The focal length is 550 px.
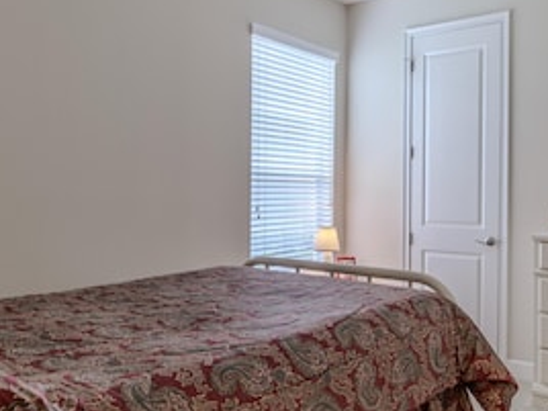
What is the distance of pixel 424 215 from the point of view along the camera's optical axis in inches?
152

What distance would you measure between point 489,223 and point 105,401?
2.98 meters

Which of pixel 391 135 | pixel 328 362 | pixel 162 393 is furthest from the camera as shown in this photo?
pixel 391 135

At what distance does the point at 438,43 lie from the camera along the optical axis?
3.75 m

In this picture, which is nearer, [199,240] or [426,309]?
[426,309]

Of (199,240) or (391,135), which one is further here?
(391,135)

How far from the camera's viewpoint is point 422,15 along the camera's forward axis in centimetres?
386

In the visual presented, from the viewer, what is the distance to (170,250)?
3.24 metres

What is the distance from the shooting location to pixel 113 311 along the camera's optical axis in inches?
82.1

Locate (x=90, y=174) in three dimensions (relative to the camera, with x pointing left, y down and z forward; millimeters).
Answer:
(855, -154, 2912)

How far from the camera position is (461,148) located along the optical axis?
364 cm

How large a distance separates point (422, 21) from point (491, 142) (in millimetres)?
1066

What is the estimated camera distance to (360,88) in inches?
167

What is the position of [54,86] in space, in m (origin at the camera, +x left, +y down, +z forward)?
(0.98, -0.56, 2.79)

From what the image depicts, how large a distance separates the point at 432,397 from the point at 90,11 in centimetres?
241

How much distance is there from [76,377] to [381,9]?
3.61 metres

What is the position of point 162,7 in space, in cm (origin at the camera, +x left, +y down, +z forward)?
(57, -110, 318)

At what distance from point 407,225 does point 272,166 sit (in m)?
1.09

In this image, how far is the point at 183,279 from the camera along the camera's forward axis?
2743mm

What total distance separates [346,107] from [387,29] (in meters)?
0.68

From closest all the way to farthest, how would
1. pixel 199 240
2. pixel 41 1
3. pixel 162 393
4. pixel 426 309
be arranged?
pixel 162 393, pixel 426 309, pixel 41 1, pixel 199 240

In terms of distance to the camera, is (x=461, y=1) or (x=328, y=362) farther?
(x=461, y=1)

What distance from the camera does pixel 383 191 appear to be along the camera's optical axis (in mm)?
4114
